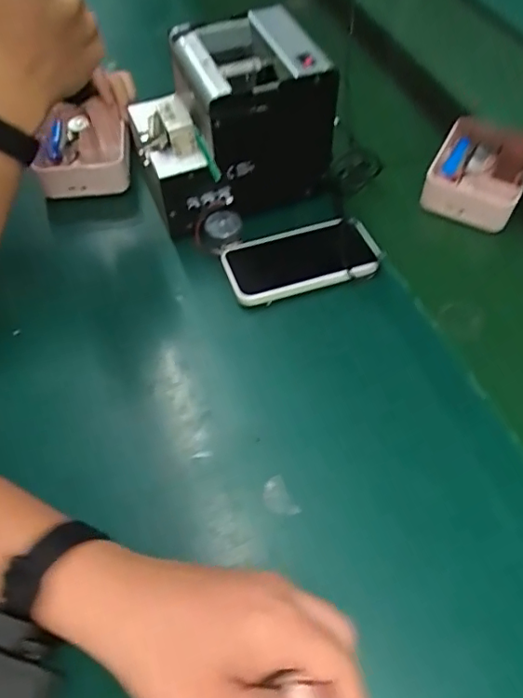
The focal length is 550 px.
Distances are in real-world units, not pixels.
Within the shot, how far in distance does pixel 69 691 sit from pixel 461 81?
1.313 m

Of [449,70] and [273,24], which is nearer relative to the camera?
[273,24]

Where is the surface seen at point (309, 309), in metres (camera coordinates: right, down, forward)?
(0.047, -0.038, 0.536)

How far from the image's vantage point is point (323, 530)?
43.3cm

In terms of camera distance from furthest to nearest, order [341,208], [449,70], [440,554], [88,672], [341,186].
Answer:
[449,70] > [341,186] > [341,208] > [440,554] > [88,672]

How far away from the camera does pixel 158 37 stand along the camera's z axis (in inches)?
31.70

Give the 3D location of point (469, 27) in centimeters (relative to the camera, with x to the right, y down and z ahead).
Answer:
(41.5, -64.0, 111.8)

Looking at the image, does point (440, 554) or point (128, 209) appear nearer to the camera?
point (440, 554)

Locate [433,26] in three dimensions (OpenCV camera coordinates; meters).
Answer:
(0.351, -0.657, 1.146)

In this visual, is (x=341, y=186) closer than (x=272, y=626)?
No

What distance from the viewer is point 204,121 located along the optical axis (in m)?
0.513

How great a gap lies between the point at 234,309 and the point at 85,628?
0.324 meters

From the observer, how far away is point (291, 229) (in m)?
0.576

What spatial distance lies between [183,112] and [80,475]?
36.5cm

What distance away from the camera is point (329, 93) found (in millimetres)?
514

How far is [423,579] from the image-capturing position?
16.09 inches

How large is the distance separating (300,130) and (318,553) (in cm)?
38.4

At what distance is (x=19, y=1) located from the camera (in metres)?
0.470

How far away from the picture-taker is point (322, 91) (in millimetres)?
508

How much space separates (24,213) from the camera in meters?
0.564

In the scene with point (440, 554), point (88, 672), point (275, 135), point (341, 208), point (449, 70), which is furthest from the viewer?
point (449, 70)

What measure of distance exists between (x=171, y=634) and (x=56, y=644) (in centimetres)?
5.9

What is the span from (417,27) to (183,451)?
109.5 cm
